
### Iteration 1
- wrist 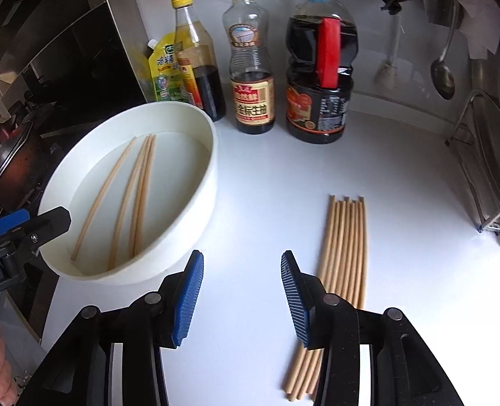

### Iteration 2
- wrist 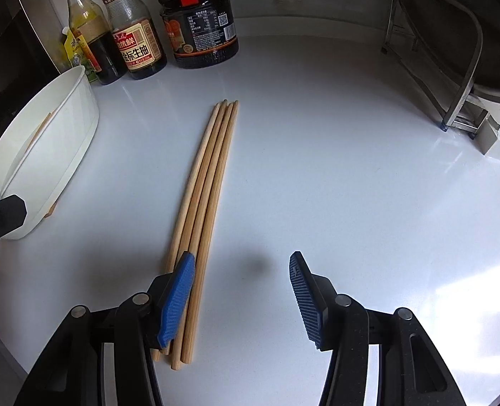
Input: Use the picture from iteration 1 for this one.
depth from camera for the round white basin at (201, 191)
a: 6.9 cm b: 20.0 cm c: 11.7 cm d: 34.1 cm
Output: b
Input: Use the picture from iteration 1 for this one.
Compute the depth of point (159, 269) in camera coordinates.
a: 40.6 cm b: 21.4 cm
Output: b
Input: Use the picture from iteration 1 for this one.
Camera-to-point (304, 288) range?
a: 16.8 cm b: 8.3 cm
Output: b
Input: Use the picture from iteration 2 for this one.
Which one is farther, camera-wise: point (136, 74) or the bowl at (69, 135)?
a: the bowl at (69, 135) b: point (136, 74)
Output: b
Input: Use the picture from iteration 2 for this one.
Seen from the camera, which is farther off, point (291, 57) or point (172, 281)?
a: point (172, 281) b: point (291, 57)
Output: b
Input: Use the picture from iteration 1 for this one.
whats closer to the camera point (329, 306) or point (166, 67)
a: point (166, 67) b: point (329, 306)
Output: b
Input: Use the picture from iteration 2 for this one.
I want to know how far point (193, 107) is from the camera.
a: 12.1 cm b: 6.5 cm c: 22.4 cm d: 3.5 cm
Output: c
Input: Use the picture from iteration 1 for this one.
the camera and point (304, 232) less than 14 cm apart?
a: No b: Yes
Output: a
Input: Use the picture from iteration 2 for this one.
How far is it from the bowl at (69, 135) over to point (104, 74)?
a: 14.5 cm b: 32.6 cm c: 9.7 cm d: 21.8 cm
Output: d
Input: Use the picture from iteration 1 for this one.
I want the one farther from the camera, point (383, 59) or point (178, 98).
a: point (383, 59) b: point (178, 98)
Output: b
